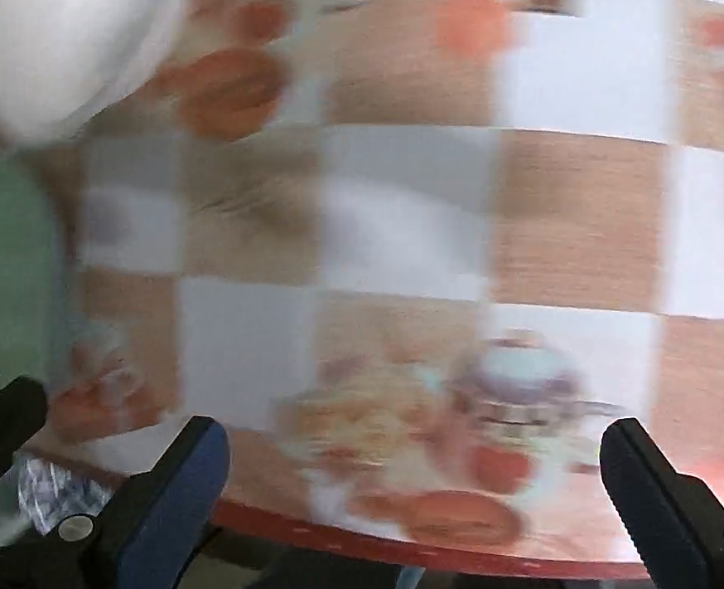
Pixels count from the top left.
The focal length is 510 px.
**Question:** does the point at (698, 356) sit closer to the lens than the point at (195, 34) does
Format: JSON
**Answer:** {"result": true}

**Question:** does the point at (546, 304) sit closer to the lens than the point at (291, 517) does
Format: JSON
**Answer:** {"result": true}

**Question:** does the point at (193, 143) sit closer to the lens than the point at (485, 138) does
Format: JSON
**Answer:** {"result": false}

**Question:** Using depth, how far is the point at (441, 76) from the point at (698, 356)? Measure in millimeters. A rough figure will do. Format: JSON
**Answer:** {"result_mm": 146}

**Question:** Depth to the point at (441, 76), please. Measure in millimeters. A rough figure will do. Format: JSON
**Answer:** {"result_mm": 176}

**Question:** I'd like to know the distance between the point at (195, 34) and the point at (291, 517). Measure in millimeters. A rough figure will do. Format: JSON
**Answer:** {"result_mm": 218}

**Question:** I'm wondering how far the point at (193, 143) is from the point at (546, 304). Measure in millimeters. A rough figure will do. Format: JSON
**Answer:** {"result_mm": 157}

